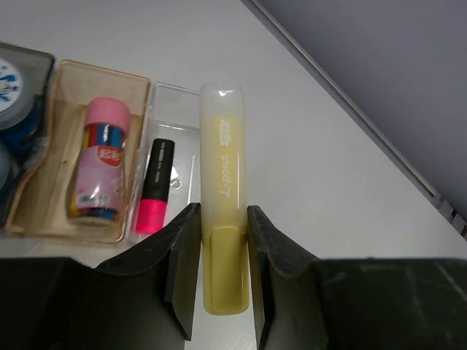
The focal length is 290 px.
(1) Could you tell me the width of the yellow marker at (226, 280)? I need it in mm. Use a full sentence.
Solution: The true width of the yellow marker at (226, 280) is 21 millimeters.
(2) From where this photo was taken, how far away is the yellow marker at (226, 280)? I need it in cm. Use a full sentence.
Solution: The yellow marker at (226, 280) is at a depth of 13.0 centimeters.
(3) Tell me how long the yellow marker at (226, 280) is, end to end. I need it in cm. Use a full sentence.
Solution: The physical length of the yellow marker at (226, 280) comes to roughly 11.3 centimeters.
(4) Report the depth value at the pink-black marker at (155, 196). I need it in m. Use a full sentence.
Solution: Looking through the camera, the pink-black marker at (155, 196) is about 0.285 meters away.
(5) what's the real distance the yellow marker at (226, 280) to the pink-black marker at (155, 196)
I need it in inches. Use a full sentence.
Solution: In the real scene, the yellow marker at (226, 280) and the pink-black marker at (155, 196) are separated by 6.9 inches, point to point.
